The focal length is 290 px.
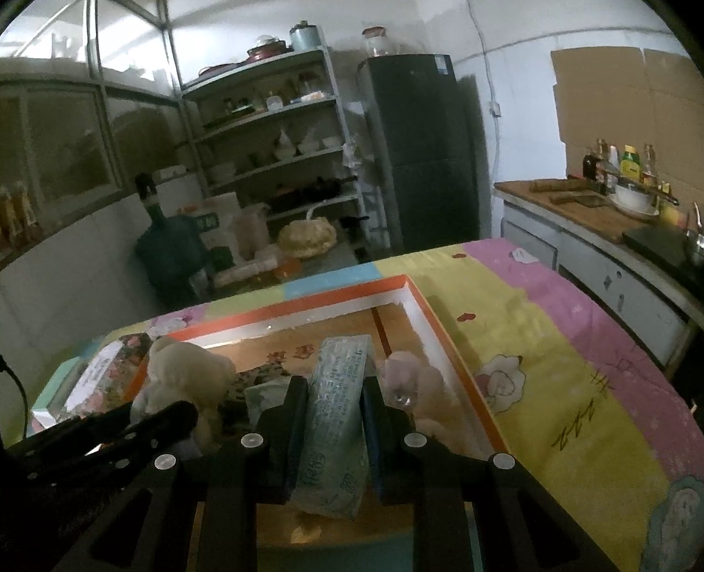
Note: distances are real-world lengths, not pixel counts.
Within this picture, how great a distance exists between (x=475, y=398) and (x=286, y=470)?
0.132m

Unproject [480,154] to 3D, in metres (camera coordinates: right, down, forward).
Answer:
(0.911, -0.941, 1.761)

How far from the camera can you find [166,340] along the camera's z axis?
169mm

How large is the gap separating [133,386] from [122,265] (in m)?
0.835

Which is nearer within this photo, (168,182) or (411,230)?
(168,182)

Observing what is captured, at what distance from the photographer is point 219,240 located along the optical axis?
1248 millimetres

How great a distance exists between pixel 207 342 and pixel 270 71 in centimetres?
212.5

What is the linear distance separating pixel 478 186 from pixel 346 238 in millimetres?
1221

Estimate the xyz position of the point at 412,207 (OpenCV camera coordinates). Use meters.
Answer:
(0.401, -0.515, 1.829)

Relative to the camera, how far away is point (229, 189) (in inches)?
74.14

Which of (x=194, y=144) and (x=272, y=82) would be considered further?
(x=272, y=82)

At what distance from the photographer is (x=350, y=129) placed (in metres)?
1.903

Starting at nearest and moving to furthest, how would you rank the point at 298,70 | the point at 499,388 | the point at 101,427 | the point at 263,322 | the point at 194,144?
the point at 101,427 → the point at 499,388 → the point at 263,322 → the point at 194,144 → the point at 298,70

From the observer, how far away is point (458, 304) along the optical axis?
288mm

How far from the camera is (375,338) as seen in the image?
0.874 ft

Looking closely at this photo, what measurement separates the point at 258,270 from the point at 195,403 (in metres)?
0.873

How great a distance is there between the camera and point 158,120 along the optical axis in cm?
132.8

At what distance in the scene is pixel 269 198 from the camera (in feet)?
6.076

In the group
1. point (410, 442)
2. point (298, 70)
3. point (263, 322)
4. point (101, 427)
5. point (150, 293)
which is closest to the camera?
point (410, 442)

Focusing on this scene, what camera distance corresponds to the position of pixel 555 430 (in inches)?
5.52

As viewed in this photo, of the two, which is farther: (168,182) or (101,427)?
(168,182)

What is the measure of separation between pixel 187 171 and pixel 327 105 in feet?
3.433

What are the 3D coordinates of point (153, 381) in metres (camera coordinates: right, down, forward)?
(-0.127, 0.060, 0.147)
